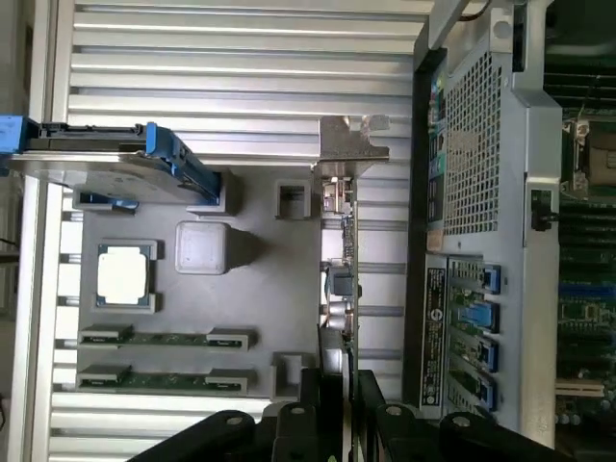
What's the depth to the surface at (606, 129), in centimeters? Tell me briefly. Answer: Maybe 32.9 centimeters.
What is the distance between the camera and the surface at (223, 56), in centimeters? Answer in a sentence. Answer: I'd say 36.0 centimeters.
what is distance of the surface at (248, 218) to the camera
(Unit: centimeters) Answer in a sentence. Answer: It's about 34.5 centimeters away.
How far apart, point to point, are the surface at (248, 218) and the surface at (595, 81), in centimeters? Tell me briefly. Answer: Estimated: 33.1 centimeters.
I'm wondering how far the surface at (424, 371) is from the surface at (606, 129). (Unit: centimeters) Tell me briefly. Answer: Roughly 26.5 centimeters.
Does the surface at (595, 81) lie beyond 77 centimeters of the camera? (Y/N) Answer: N
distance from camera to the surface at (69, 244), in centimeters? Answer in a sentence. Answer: The surface at (69, 244) sits about 35.2 centimeters away.
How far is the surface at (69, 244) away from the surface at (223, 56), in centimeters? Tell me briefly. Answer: Around 23.0 centimeters, point to point.
